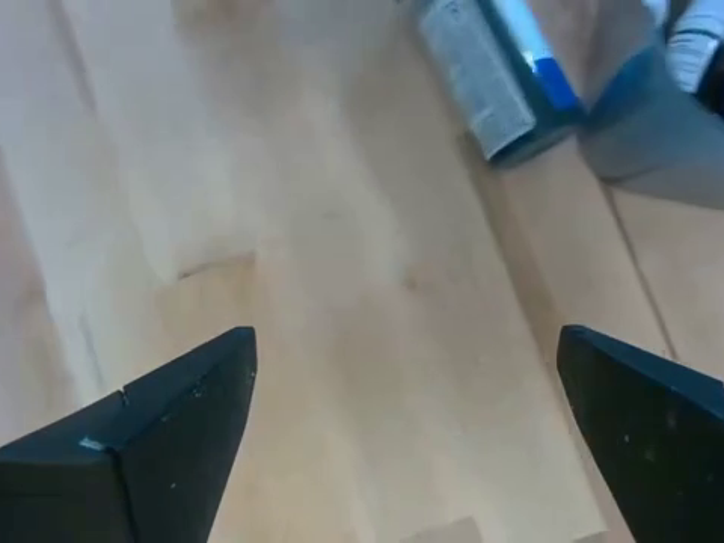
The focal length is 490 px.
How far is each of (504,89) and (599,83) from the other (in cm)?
4.5

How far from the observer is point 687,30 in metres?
0.16

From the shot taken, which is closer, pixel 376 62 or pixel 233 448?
pixel 233 448

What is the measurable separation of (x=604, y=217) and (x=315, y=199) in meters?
0.11

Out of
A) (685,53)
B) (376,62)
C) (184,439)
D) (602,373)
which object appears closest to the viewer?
(184,439)

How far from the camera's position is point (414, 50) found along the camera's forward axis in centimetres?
19.1

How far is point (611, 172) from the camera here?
0.555 ft

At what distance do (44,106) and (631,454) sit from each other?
0.24m

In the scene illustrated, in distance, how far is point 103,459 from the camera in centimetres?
5.6

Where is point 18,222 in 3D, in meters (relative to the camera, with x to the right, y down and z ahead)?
(-0.143, -0.021, 0.207)

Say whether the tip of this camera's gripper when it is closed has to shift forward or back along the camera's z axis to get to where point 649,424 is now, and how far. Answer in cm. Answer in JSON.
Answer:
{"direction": "back", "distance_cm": 2.7}

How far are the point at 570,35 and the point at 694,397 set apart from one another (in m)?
0.16

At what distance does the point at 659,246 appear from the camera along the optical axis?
0.18m

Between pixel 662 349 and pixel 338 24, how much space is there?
17.5 centimetres

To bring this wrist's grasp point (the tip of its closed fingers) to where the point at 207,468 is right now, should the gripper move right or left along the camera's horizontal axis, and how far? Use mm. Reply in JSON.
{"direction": "left", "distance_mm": 39}

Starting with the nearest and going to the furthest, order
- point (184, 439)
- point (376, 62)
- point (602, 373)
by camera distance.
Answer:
point (184, 439)
point (602, 373)
point (376, 62)

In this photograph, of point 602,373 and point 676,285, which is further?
point 676,285

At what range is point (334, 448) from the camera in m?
0.19

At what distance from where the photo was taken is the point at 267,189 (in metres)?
0.20

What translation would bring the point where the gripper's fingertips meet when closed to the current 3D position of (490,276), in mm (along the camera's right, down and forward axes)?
(35, -17, 75)

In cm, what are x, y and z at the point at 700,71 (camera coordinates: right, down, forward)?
(11.1, -6.5, 15.6)

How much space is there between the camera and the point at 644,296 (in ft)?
0.58

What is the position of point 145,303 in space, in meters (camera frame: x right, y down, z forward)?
(-0.087, 0.013, 0.199)

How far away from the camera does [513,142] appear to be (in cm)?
15.8

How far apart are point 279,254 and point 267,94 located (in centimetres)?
6.4

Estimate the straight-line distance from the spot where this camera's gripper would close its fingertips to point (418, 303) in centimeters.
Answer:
7.8
